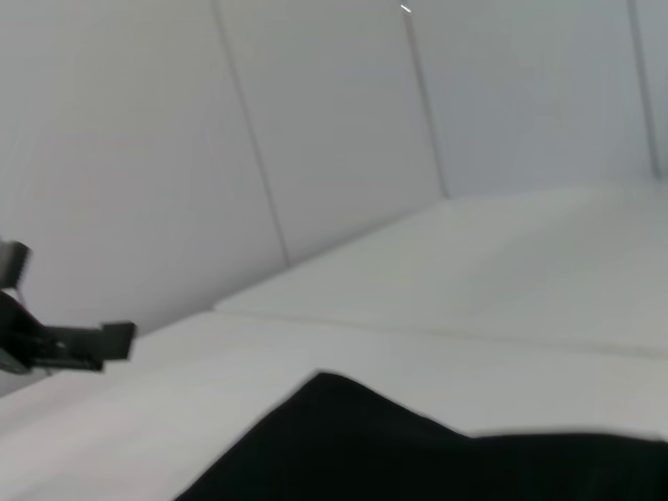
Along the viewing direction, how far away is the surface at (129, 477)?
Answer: 0.457 m
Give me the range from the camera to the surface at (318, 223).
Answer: 1.080 m
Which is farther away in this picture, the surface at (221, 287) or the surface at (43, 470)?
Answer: the surface at (221, 287)
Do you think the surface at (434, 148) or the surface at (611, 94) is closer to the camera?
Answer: the surface at (611, 94)
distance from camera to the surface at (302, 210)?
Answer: 1.056 m
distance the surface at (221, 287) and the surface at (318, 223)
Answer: 0.210 m
